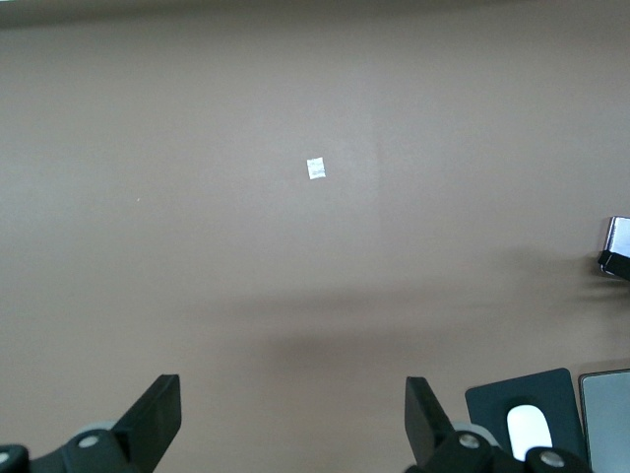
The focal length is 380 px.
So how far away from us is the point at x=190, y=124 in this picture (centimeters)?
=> About 57.6 cm
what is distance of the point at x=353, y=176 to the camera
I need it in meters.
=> About 0.572 m
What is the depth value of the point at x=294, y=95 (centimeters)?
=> About 56.7 cm
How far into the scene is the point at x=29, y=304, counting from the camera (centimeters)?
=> About 60.3 cm
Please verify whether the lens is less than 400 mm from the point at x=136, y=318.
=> No
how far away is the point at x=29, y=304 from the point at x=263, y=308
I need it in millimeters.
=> About 376 mm
